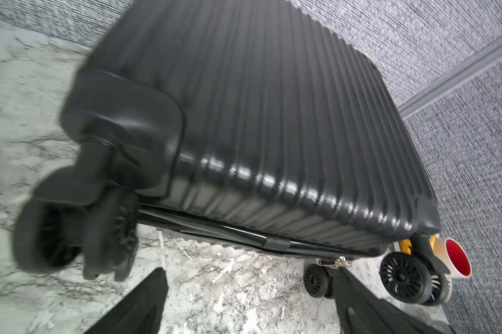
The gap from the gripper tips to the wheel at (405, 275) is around 22.5cm.
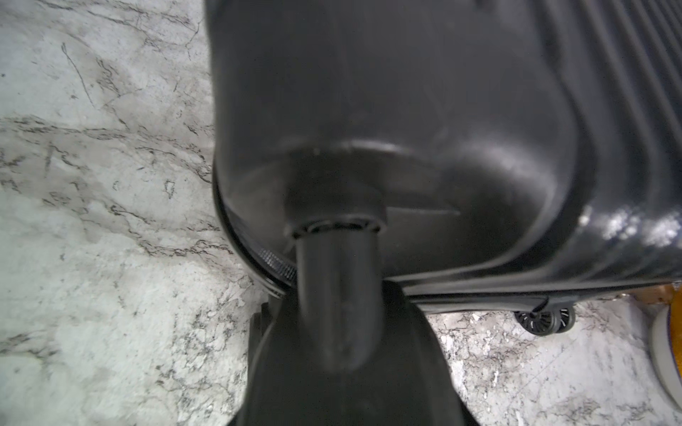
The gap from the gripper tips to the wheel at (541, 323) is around 30.2cm.
